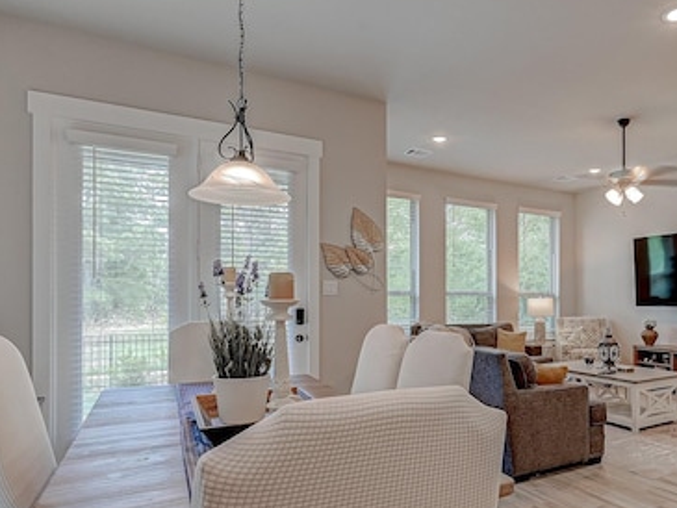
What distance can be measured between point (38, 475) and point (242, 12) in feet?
8.35

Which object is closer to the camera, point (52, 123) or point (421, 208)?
point (52, 123)

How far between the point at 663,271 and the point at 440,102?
384cm

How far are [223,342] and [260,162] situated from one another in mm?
2550

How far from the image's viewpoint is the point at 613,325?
664cm

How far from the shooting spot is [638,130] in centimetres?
474

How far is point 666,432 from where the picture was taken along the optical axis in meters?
3.81

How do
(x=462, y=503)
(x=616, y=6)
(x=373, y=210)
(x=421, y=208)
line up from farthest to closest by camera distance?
1. (x=421, y=208)
2. (x=373, y=210)
3. (x=616, y=6)
4. (x=462, y=503)

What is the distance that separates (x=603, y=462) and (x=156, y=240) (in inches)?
135

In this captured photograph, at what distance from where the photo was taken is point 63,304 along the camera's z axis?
3.39m

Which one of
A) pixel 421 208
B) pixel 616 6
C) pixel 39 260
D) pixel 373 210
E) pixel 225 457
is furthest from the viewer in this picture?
pixel 421 208

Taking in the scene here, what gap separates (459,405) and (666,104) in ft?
14.8

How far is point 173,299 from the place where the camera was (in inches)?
142

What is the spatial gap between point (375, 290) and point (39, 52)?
2.61m

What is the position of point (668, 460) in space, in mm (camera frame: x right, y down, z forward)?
(2359, 1479, 3156)

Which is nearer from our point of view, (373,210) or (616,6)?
(616,6)

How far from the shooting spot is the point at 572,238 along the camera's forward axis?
741 cm

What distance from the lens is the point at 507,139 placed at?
5.24m

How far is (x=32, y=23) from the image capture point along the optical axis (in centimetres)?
355

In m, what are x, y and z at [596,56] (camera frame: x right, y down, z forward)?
(1.77, -1.35, 3.37)

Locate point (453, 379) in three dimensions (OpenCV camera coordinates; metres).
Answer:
(0.38, 0.42, 1.61)

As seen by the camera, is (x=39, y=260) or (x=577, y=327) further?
(x=577, y=327)

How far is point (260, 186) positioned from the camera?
2378 millimetres
